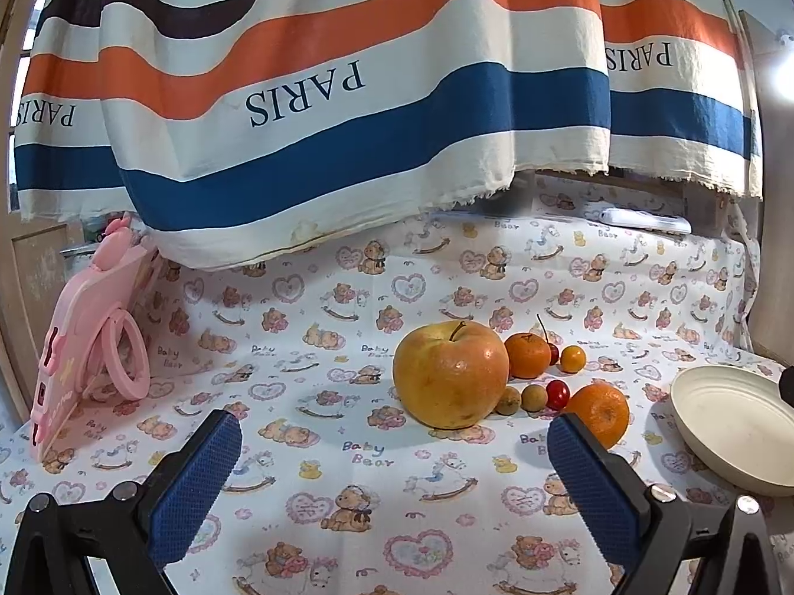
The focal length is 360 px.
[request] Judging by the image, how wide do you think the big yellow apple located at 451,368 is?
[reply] 8.7 centimeters
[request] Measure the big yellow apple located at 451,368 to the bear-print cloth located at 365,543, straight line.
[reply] 12.8 centimeters
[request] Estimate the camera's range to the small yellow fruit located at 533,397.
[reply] 27.7 centimeters
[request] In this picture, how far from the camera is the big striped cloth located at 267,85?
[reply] 29.4 centimeters
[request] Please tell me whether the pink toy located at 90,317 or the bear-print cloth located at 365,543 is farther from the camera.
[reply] the pink toy
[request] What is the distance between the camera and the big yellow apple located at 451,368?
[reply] 24.3 centimeters
